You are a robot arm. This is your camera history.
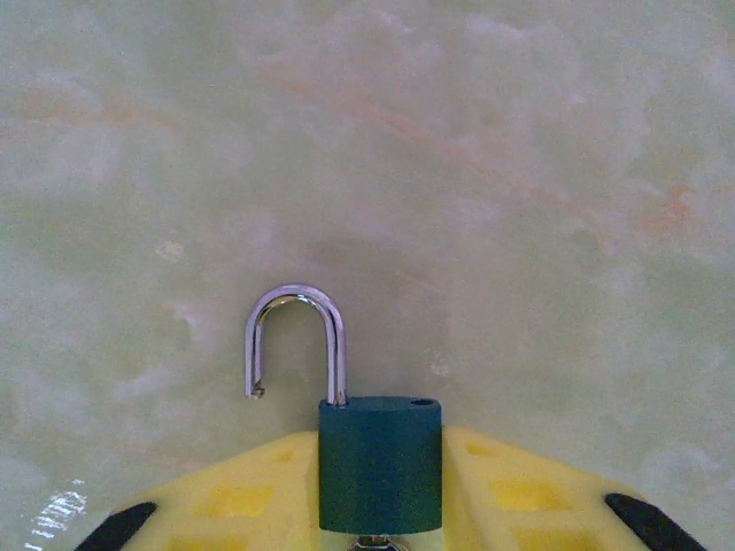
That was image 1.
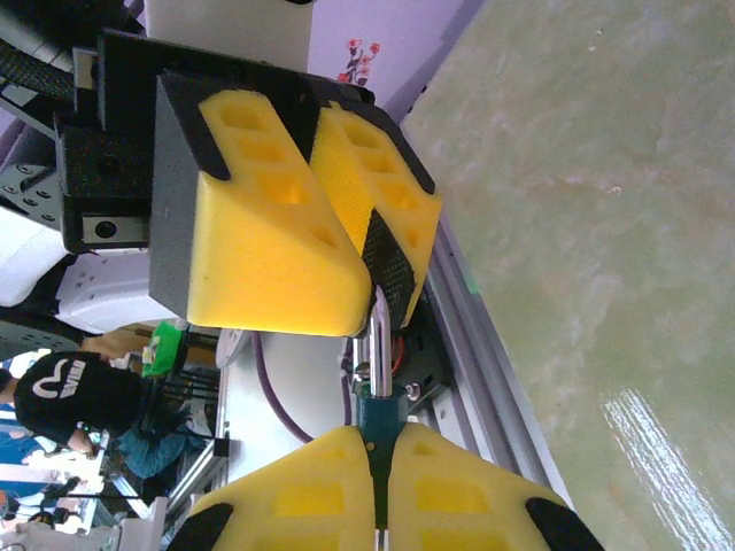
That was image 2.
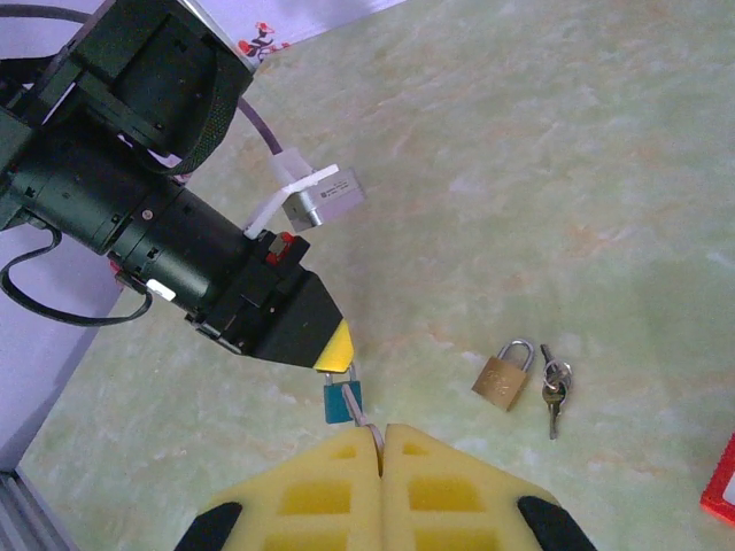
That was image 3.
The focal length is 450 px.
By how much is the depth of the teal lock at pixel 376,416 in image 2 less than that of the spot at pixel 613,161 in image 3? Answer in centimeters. 21.3 cm
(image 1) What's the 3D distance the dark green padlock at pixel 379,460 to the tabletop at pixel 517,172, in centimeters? About 6.8 cm
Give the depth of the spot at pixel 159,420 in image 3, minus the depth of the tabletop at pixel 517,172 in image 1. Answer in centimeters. 33.2 cm
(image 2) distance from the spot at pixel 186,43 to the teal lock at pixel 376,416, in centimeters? About 12.3 cm
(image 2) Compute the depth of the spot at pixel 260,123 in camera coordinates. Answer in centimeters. About 10.5 cm
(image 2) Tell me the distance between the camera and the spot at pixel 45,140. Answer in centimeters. About 21.4 cm
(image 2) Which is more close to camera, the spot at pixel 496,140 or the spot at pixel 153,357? The spot at pixel 496,140
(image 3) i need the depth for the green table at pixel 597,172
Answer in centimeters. About 30.2 cm
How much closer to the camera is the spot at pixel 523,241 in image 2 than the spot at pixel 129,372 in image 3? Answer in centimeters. 19.0 cm
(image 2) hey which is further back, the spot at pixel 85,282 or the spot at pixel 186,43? The spot at pixel 85,282
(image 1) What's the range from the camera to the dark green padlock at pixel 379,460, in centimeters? About 8.2 cm
